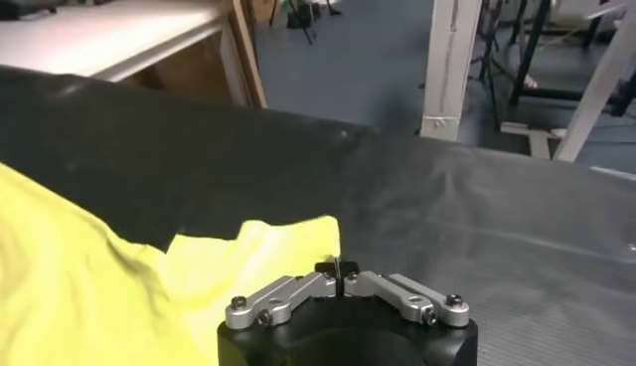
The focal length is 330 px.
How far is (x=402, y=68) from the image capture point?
2481mm

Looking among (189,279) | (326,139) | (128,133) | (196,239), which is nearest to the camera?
(189,279)

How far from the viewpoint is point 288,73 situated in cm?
260.5

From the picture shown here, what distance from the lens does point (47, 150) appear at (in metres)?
0.454

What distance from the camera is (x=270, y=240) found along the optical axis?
11.10 inches

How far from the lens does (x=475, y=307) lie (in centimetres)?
23.6

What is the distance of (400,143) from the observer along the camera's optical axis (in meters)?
0.388

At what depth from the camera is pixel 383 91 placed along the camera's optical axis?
7.355ft

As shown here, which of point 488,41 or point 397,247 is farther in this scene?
point 488,41

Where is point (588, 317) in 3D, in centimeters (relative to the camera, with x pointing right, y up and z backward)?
(18.6, -8.9, -22.3)

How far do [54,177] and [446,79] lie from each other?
0.936 m

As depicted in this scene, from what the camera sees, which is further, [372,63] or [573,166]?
[372,63]

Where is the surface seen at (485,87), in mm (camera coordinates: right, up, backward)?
(1027, 626, -2012)

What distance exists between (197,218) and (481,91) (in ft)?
6.840

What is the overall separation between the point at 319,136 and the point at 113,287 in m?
0.269

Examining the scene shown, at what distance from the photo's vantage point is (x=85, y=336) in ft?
0.791

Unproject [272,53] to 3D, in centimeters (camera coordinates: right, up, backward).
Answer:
(-42.4, 122.8, -297.0)

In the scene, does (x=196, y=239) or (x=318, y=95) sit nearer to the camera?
(x=196, y=239)

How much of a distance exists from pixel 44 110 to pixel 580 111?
4.738 ft

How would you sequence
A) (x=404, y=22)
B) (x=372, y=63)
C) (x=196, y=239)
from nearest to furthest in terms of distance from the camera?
1. (x=196, y=239)
2. (x=372, y=63)
3. (x=404, y=22)

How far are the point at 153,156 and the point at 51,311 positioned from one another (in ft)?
0.686

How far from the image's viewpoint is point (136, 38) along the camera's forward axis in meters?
0.878

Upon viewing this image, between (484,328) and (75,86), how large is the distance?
2.495 ft
